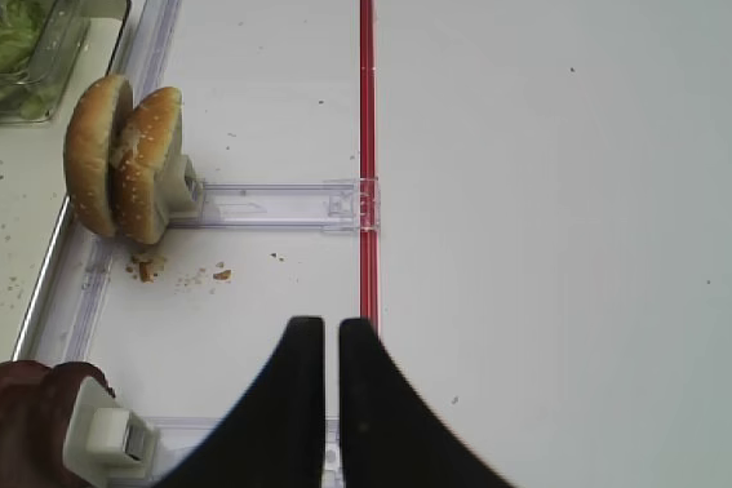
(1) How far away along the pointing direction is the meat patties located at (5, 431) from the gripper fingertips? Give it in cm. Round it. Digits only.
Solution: 10
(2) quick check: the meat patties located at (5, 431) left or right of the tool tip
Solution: left
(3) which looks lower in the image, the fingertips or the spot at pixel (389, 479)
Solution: the spot at pixel (389, 479)
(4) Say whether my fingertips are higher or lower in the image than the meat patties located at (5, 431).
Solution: higher
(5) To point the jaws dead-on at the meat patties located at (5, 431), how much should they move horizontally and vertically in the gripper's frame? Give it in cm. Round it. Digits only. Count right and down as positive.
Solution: -13, 12
